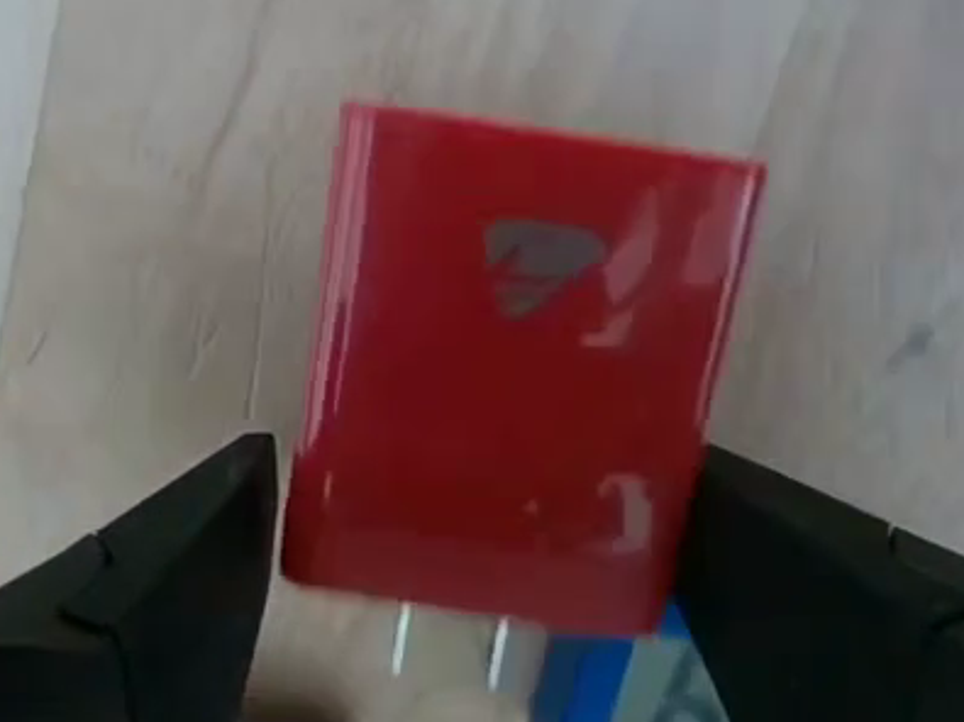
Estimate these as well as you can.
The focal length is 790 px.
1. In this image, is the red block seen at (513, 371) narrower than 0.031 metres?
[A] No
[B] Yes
A
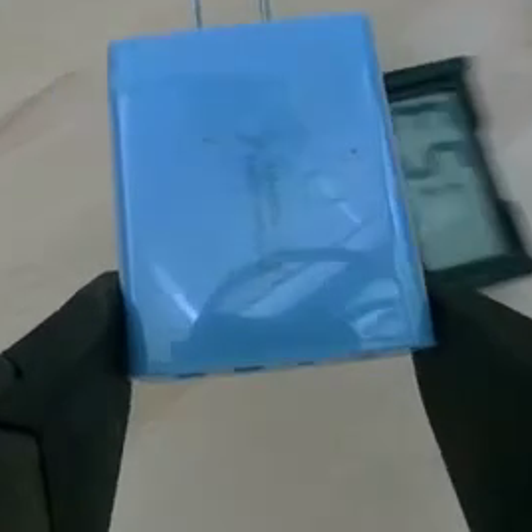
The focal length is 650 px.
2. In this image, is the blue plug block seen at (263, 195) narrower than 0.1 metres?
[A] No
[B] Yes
B
